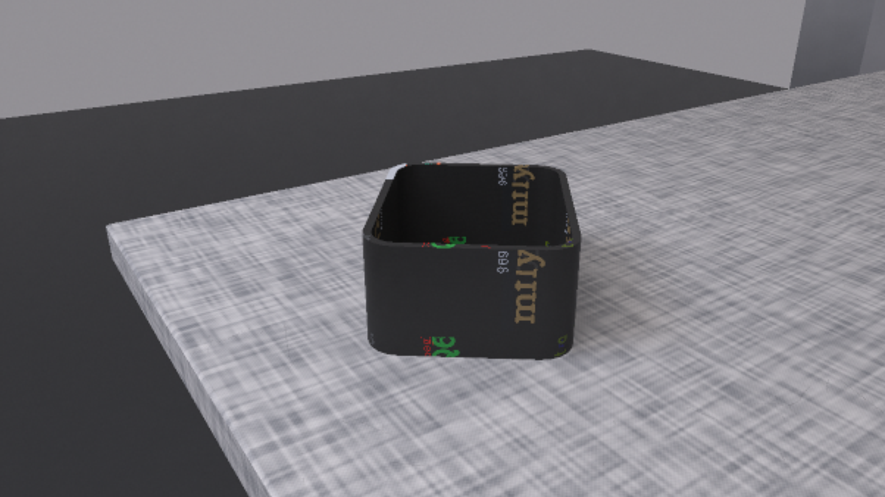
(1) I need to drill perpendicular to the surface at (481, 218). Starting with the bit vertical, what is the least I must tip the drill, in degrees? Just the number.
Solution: 90
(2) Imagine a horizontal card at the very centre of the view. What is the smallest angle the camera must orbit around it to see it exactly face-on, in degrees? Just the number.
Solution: 65
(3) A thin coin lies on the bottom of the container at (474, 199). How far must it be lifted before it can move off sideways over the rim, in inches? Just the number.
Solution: 2.2
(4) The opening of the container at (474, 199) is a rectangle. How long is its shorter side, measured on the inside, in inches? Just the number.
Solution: 4.0
